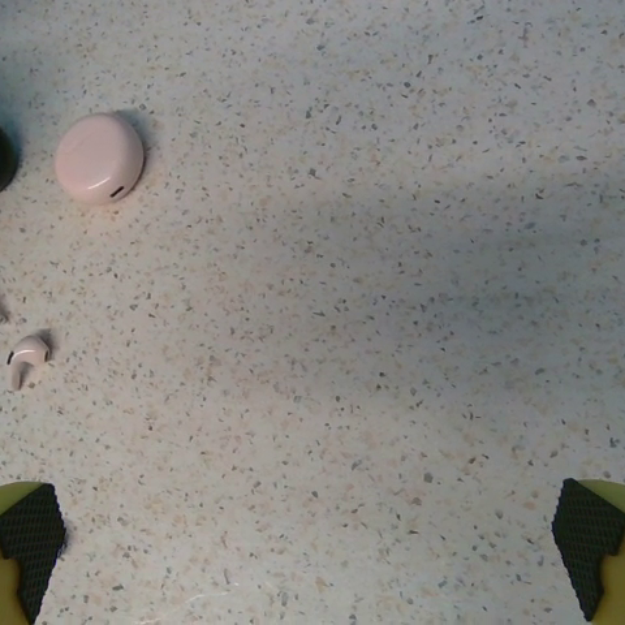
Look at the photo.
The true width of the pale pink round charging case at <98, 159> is 5 cm.
